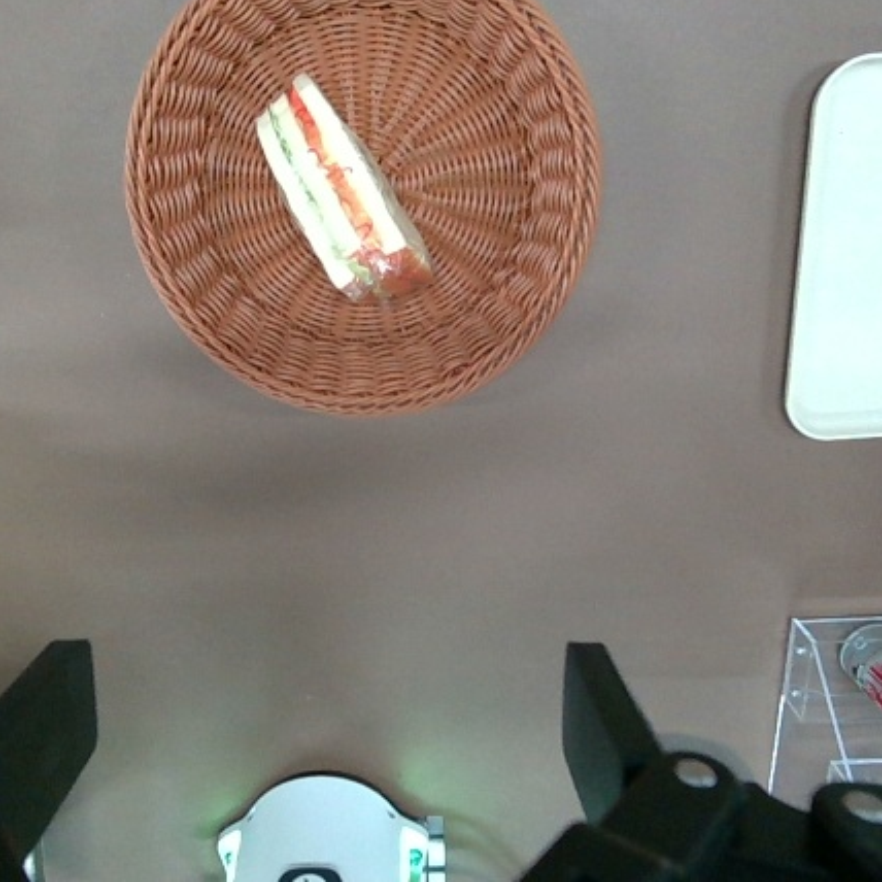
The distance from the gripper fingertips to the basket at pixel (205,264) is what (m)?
It measures 0.416 m.
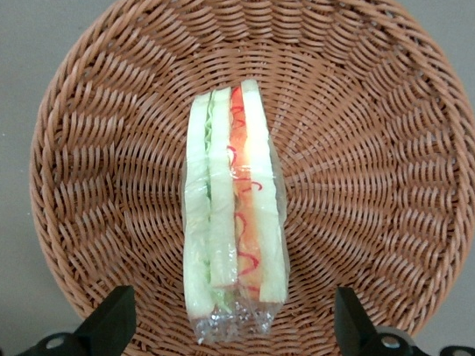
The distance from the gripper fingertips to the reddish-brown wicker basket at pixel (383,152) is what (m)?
It measures 0.158 m.
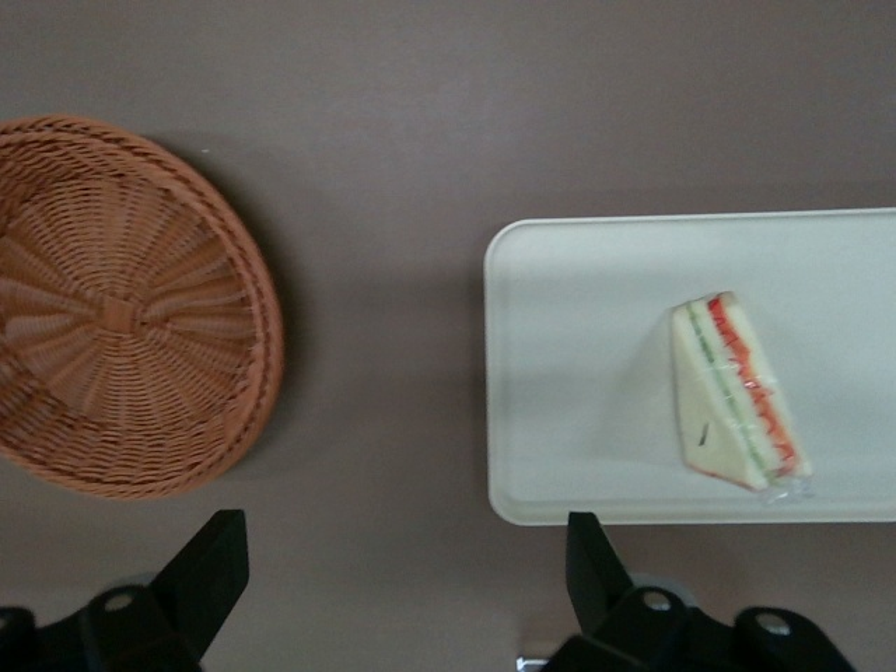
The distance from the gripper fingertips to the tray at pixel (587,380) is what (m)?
It measures 0.313 m.
